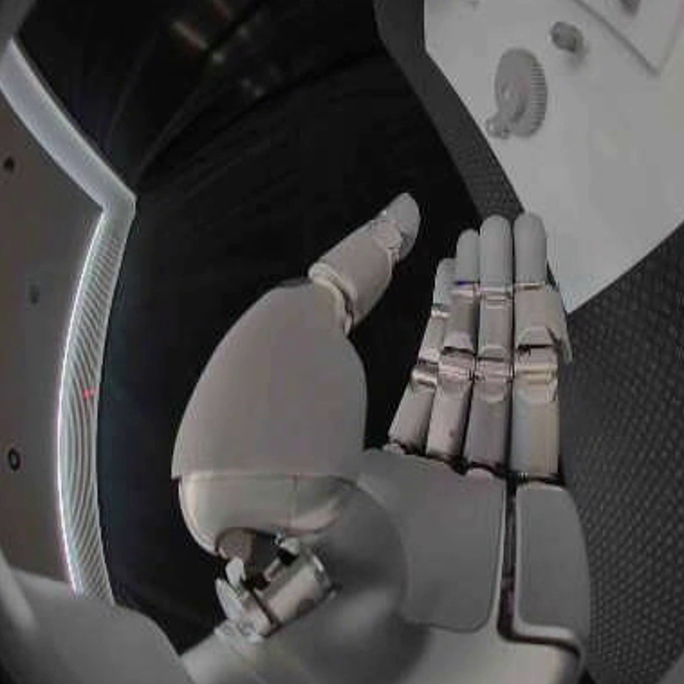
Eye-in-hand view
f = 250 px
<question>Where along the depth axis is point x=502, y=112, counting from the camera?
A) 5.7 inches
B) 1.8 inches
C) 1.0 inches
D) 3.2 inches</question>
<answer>A</answer>
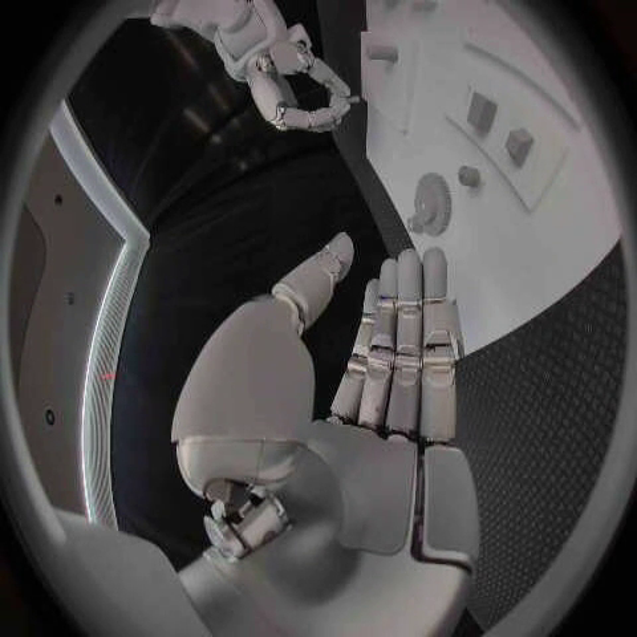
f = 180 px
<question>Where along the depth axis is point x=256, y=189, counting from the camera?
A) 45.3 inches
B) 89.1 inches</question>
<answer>A</answer>
